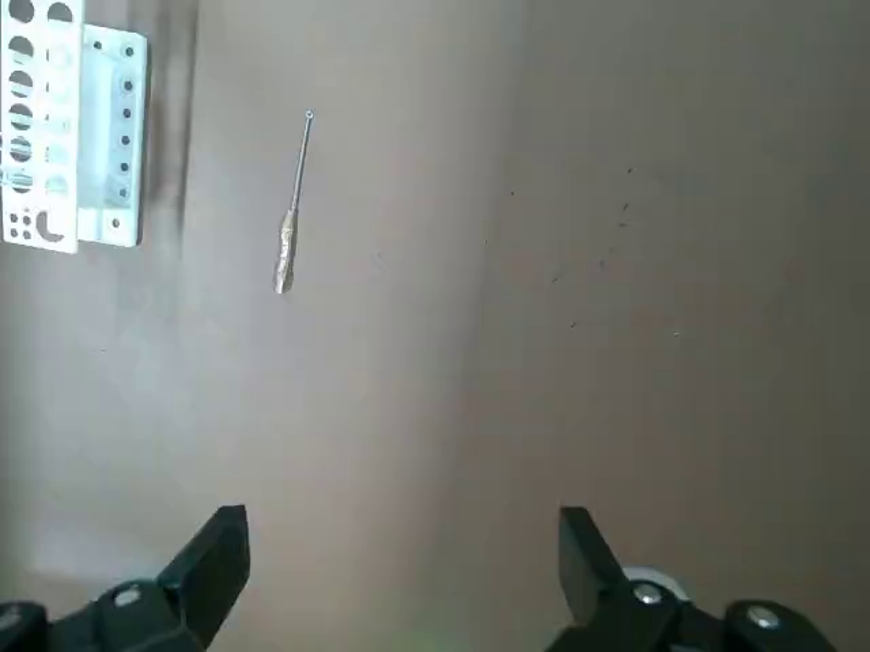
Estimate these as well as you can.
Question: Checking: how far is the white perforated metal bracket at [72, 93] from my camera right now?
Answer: approximately 474 mm

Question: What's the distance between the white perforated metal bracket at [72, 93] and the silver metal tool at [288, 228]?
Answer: approximately 223 mm

